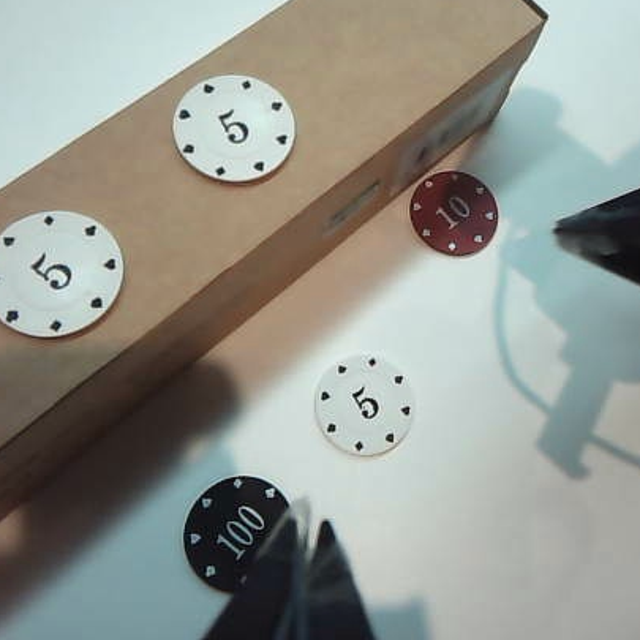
**The box at pixel <394, 59>, left of the hand or right of it?**
The answer is right.

**I want to point straight at the box at pixel <394, 59>. In my camera view, up or down?**
Shift up, then it points at the box at pixel <394, 59>.

